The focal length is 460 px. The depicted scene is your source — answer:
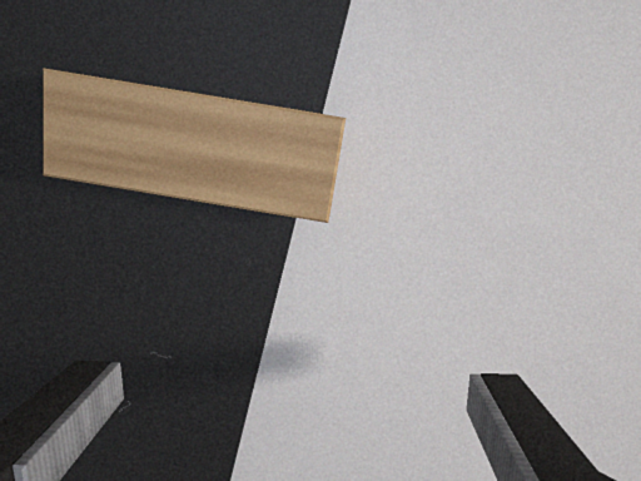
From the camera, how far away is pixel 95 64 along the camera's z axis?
0.123 meters

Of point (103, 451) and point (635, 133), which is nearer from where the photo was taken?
point (635, 133)

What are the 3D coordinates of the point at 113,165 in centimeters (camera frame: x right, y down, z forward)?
(-5.2, -1.9, 11.6)

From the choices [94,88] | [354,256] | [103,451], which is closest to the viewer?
[94,88]

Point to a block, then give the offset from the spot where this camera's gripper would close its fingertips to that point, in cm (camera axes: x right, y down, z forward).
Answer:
(189, 145), offset (-2.6, -5.9, 0.1)

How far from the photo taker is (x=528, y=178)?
0.126 m

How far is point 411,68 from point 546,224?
58mm

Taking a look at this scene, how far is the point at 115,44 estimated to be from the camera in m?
0.122

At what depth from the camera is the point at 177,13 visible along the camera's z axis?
4.69 inches

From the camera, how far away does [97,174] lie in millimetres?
117

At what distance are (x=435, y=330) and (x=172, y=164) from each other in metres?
0.089

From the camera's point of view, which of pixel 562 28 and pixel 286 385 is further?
pixel 286 385

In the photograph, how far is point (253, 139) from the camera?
11.2cm

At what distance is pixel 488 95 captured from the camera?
12.1cm

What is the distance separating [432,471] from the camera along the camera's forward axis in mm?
152

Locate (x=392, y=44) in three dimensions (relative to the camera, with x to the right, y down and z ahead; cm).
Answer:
(1.9, -5.1, 11.9)

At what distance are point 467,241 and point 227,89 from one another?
7.9 cm

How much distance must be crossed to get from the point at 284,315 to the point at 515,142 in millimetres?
82
